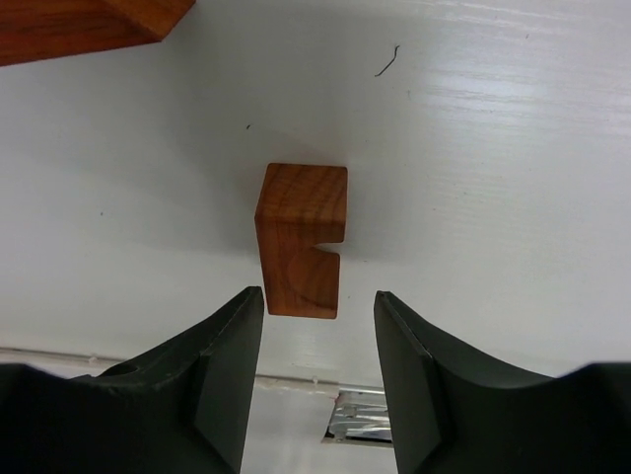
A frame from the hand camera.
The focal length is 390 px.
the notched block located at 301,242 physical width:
1 inch
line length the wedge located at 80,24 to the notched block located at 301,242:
3 inches
